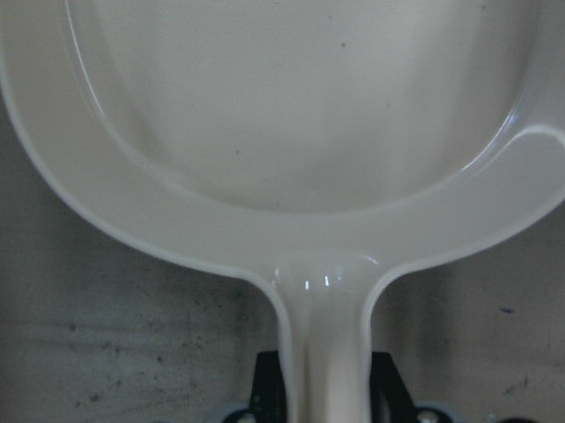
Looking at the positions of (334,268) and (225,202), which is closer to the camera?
(334,268)

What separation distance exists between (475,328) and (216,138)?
0.532 ft

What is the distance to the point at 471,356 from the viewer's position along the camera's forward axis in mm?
239

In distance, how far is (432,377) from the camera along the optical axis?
0.241 metres

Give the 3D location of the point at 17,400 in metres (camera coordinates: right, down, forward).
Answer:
(-0.143, 0.102, 0.249)

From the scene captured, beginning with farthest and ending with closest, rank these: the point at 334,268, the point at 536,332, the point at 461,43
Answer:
the point at 536,332, the point at 461,43, the point at 334,268

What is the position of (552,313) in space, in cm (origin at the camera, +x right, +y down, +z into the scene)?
(13.9, 5.3, 23.5)

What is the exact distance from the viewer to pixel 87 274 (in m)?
0.239

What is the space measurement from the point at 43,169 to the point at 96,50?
2.99 inches

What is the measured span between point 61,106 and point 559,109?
0.191 meters

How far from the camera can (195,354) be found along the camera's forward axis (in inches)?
9.57

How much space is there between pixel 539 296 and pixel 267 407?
17.7 centimetres

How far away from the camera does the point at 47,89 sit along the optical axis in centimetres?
17.4

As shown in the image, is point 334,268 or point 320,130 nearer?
point 334,268

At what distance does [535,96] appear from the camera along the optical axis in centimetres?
19.2

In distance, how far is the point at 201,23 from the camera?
20.1 cm

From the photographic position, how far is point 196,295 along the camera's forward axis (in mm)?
239

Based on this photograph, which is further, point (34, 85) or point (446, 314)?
point (446, 314)

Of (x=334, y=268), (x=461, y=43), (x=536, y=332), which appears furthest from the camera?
(x=536, y=332)

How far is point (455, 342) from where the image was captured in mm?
238

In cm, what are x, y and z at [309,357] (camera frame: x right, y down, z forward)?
(0.9, 4.6, 14.5)

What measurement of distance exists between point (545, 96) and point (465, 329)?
0.120 metres

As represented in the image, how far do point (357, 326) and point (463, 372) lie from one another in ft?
0.417
